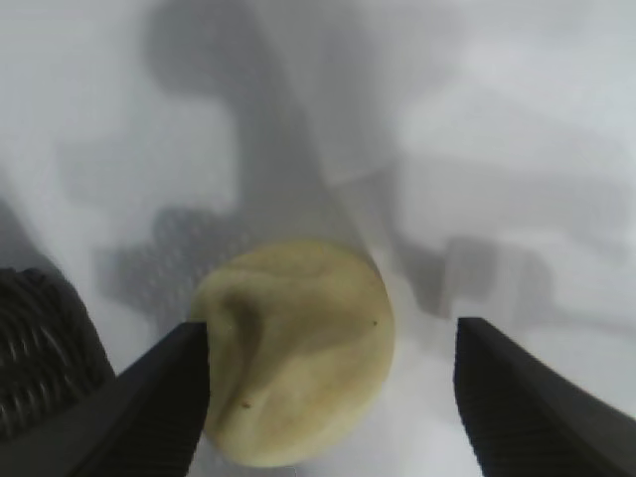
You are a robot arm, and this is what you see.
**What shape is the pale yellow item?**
Round

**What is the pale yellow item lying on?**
A white surface

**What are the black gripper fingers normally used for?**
Grasping objects

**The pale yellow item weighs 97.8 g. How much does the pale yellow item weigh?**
The pale yellow item weighs 97.8 g.

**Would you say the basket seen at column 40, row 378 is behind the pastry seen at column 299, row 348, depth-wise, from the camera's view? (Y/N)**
Y

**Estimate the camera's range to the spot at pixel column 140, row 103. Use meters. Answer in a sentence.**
Measured from the camera, the spot at pixel column 140, row 103 is 0.180 metres away.

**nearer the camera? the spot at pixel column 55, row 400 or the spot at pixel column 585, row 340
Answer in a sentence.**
Comparing the spot at pixel column 55, row 400 with the spot at pixel column 585, row 340, the nearer to the camera is the spot at pixel column 585, row 340.

